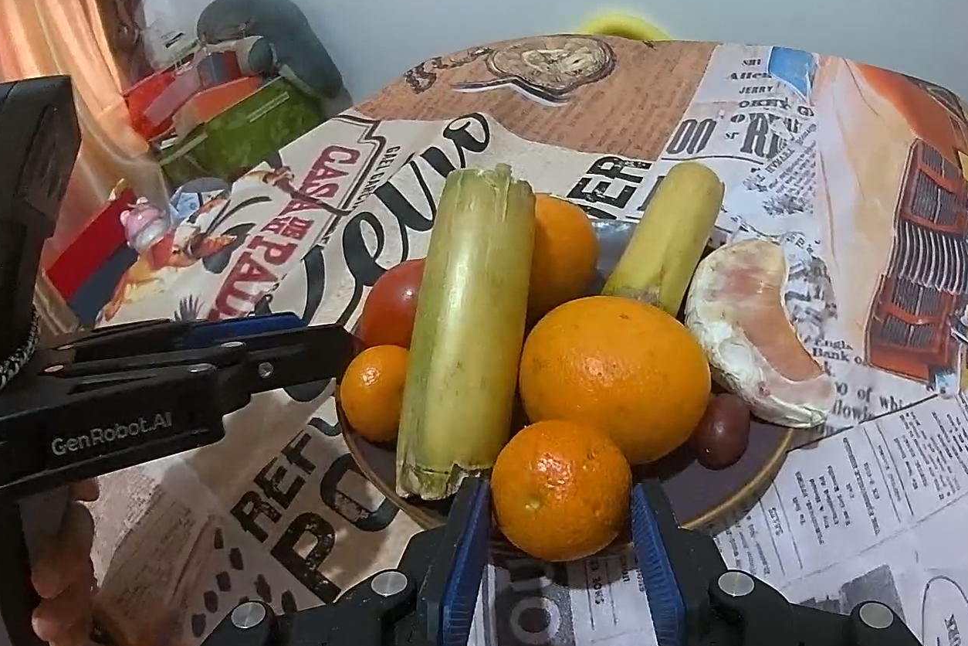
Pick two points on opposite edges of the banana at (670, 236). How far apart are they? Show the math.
Physical size ≈ 3.3 cm
Edge pixels: (638, 222), (703, 251)
Size in the image = √((703 - 638)² + (251 - 222)²) = 71 px
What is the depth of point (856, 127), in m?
0.277
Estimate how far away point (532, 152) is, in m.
0.341
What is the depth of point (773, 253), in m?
0.203
